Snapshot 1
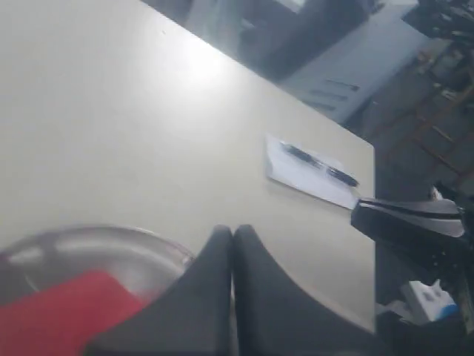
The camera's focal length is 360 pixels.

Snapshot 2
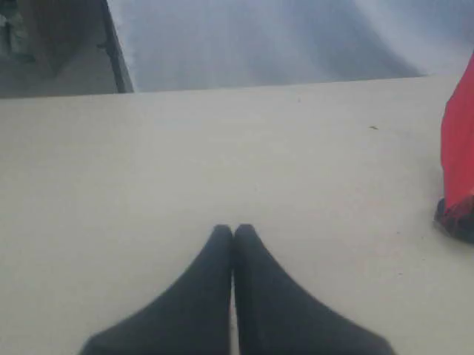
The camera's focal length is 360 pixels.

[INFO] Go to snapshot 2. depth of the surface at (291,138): 531 mm.
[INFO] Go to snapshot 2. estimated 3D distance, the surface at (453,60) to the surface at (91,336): 959 mm.
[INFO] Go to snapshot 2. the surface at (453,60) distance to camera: 893 mm.
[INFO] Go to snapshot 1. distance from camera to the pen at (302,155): 586 mm.
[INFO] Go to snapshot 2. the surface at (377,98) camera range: 640 mm.
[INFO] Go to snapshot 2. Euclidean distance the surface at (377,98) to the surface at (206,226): 421 mm.
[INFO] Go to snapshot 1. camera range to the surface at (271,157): 551 mm.
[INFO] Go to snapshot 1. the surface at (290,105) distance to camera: 690 mm.
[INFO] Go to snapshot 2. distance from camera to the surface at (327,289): 313 mm.
